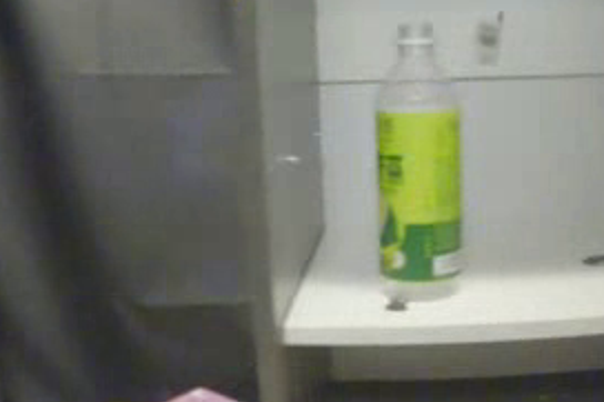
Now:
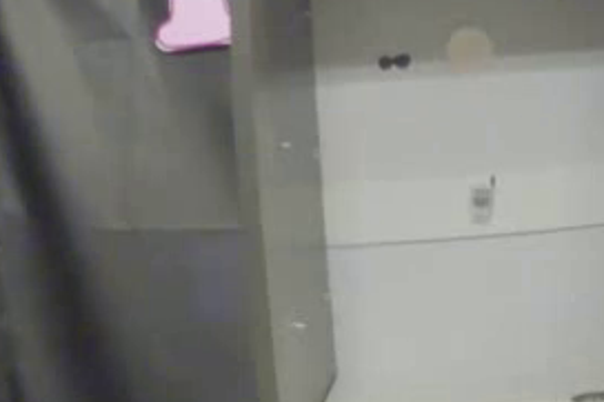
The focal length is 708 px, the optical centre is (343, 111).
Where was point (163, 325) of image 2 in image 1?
[140, 180]
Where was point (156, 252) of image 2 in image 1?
[135, 102]
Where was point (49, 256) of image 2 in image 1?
[23, 110]
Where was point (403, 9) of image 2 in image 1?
out of view
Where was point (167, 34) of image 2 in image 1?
out of view
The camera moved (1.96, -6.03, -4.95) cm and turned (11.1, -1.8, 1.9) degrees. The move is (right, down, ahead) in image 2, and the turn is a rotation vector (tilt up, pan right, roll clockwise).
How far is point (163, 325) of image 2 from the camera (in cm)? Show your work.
In image 1: (140, 180)
Lens distortion: too large to triangulate
Estimated depth ≈ 108.2 cm
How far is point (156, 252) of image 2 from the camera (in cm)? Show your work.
In image 1: (135, 102)
Lens distortion: too large to triangulate
Estimated depth ≈ 111.4 cm
